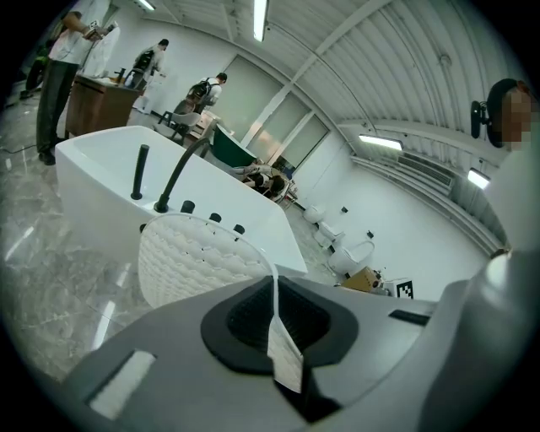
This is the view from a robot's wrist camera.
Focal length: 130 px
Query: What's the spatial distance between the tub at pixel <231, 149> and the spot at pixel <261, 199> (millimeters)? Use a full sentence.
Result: Measured in 3D, the distance from the tub at pixel <231, 149> to the spot at pixel <261, 199> is 2283 mm.
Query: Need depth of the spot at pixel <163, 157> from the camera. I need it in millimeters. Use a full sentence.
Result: The depth of the spot at pixel <163, 157> is 581 mm.
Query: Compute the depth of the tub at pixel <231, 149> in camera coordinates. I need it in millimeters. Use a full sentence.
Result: From the lens, the tub at pixel <231, 149> is about 2696 mm away.
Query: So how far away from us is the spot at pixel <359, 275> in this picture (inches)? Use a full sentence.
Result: The estimated depth of the spot at pixel <359, 275> from the camera is 68.7 in.
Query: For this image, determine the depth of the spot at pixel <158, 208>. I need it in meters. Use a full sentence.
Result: The spot at pixel <158, 208> sits 0.362 m from the camera.
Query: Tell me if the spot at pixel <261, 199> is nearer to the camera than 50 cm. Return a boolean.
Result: false
